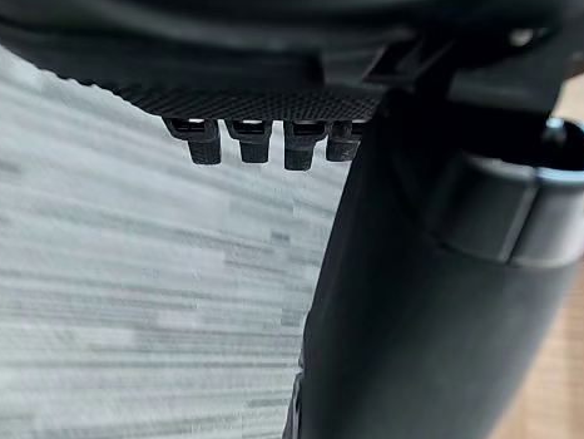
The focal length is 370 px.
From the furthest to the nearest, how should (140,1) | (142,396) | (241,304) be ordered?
1. (241,304)
2. (142,396)
3. (140,1)

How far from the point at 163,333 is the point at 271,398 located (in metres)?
0.261

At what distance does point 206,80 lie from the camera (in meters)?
0.053

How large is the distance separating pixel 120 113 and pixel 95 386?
414mm

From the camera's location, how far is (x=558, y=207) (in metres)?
0.041

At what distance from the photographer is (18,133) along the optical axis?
1.628ft

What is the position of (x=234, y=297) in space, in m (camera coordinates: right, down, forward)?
(-0.106, 0.144, 0.684)

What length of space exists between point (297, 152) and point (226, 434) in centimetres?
65.2

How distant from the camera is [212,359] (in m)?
0.644

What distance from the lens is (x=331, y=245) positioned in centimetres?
6.2

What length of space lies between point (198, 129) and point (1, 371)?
0.529 m

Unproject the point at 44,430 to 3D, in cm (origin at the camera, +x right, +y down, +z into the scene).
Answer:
(-33.0, 28.1, 47.9)

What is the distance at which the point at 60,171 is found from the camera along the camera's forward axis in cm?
52.4

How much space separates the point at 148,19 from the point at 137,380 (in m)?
0.626

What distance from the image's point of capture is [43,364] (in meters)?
0.486

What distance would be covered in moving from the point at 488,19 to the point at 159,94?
1.97 inches

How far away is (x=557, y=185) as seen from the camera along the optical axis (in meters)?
0.040

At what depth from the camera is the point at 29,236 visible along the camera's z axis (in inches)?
19.31

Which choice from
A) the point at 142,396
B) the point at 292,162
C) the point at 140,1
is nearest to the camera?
the point at 140,1

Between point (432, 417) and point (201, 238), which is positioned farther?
point (201, 238)

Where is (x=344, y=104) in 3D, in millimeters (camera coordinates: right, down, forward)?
(8, -19, 61)

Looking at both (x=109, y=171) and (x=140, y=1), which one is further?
(x=109, y=171)

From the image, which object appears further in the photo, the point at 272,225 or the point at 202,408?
the point at 272,225
